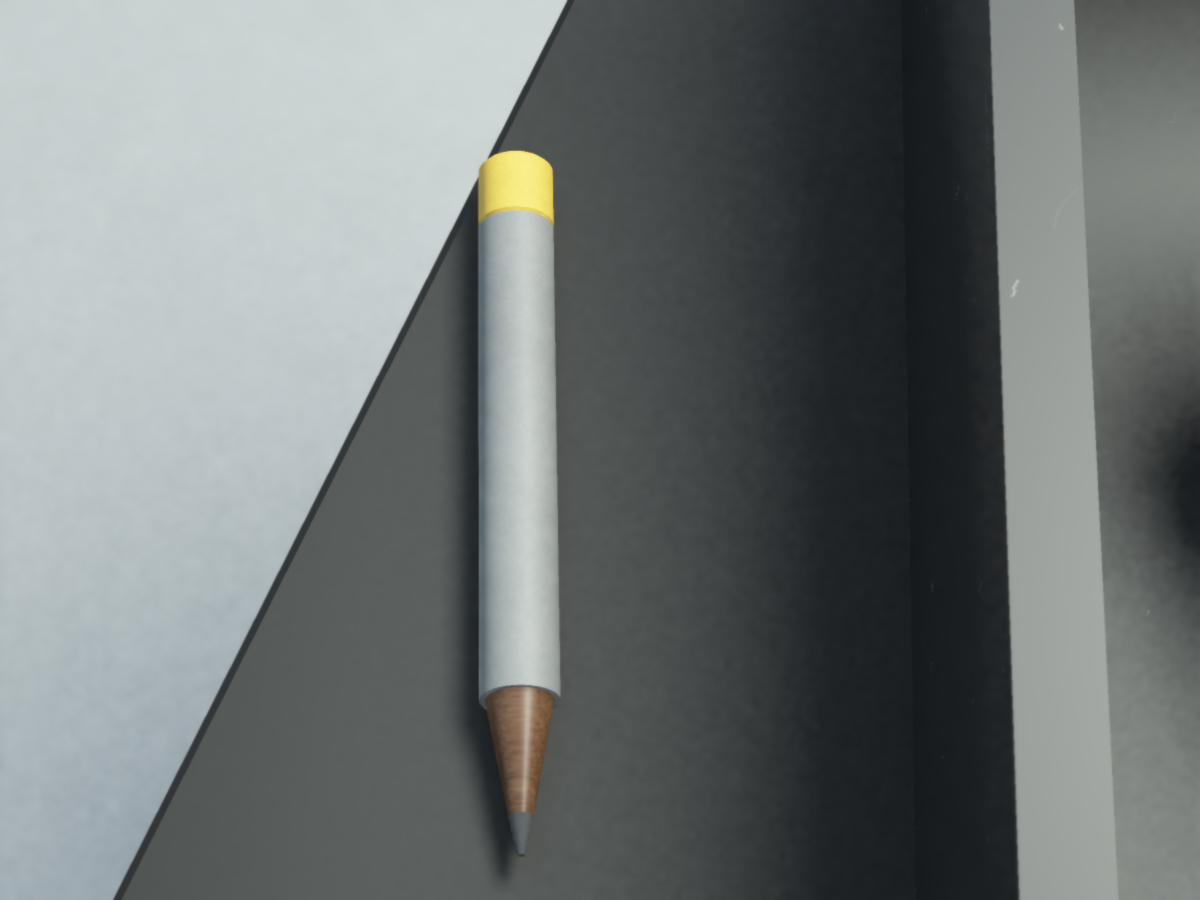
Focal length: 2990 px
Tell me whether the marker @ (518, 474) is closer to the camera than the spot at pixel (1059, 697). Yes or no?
no

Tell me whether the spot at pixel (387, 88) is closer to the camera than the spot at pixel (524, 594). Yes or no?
no

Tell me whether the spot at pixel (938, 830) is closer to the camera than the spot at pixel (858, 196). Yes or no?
yes

